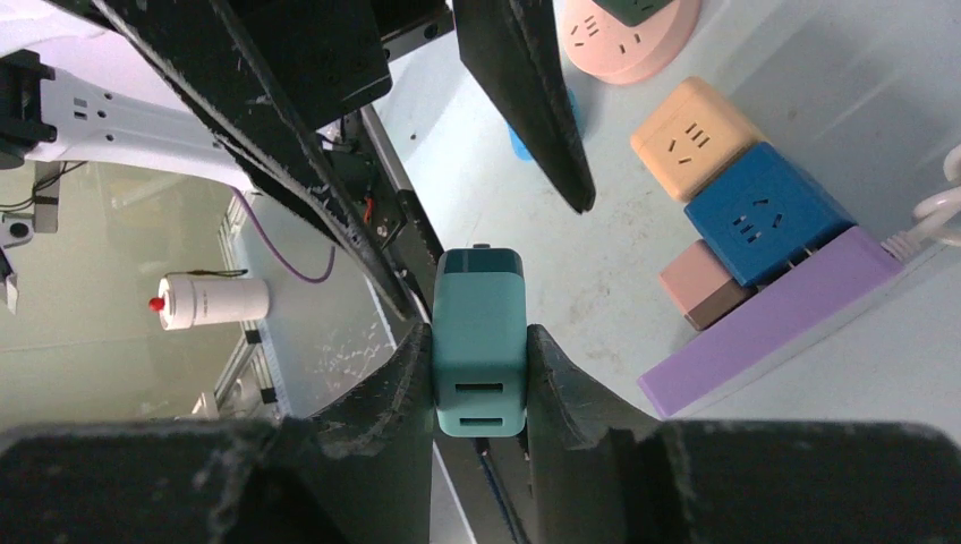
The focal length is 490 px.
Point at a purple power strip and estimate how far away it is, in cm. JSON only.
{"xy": [852, 266], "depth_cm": 24.5}
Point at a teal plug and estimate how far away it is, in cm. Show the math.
Position in the image: (478, 291)
Edges: (479, 246), (479, 436)
Apparent size = 436 - 246 = 190 px
Physical size ~ 5.6 cm
Distance = focal length * physical size / apparent size = 490 * 5.6 / 190 = 14.4 cm
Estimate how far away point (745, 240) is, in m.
0.273
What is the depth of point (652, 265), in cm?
37.6
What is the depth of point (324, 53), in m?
0.150
